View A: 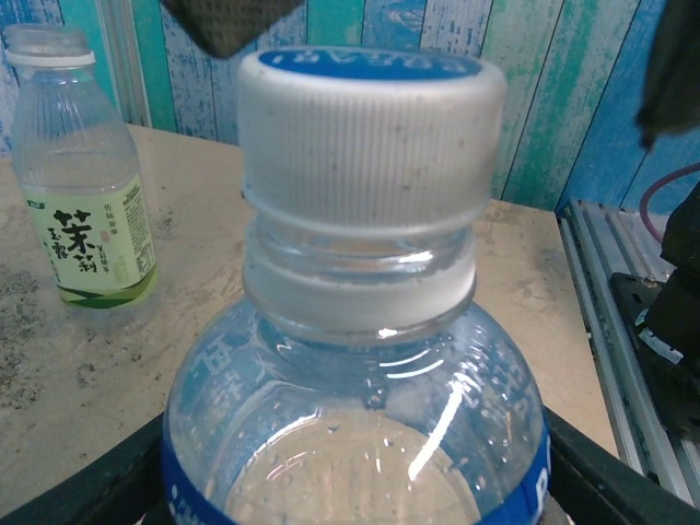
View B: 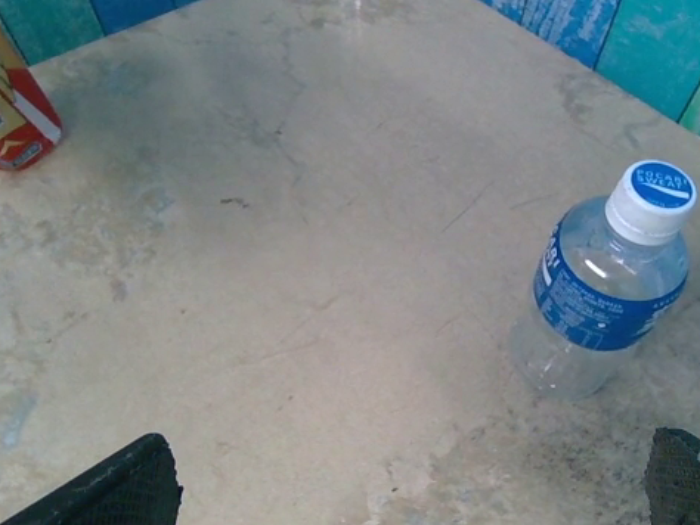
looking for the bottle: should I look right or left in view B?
right
